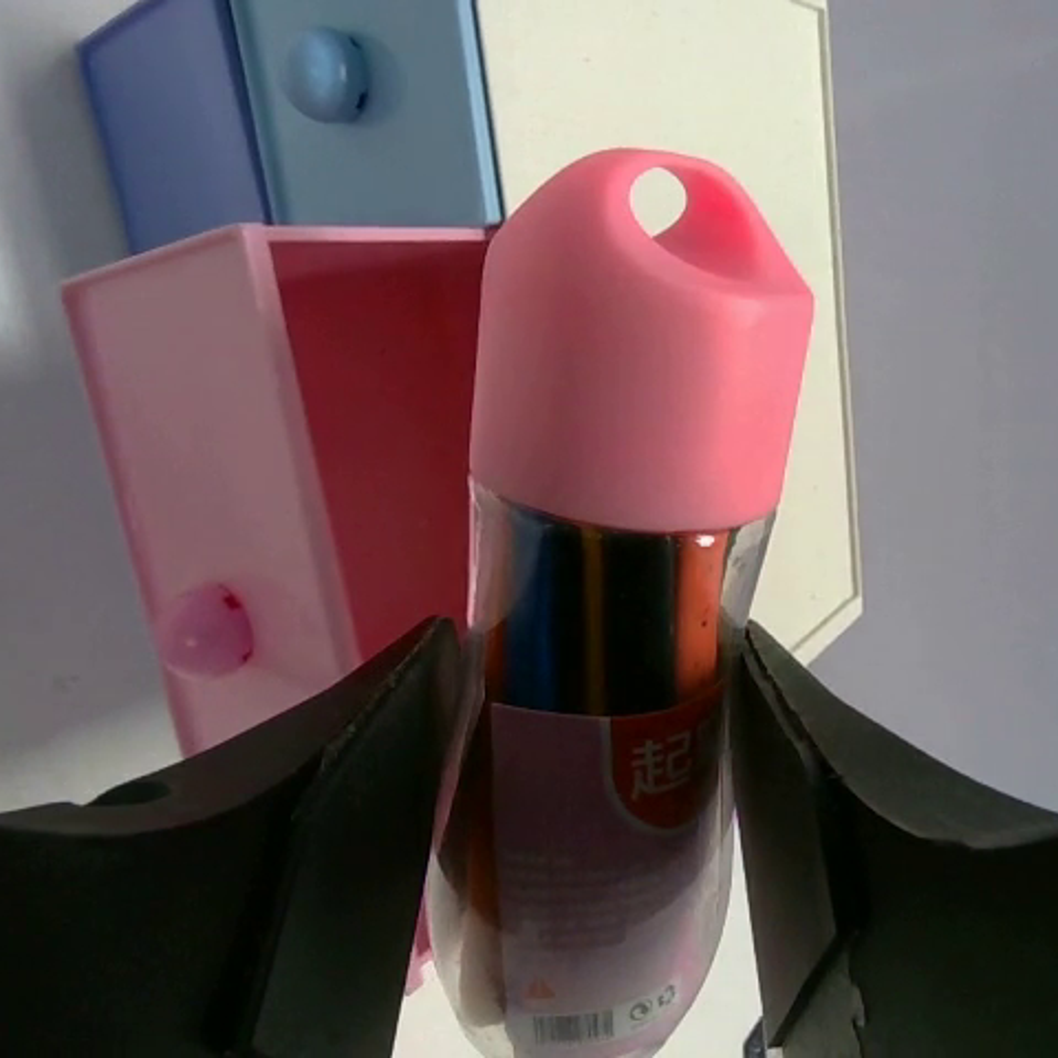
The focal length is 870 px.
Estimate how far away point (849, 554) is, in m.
0.337
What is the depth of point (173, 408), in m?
0.167
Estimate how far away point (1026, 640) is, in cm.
51.9
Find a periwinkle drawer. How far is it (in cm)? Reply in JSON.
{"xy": [245, 111], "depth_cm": 21.5}
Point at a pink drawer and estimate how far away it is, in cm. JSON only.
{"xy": [281, 373], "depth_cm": 14.4}
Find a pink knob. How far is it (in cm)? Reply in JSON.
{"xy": [201, 633], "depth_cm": 17.2}
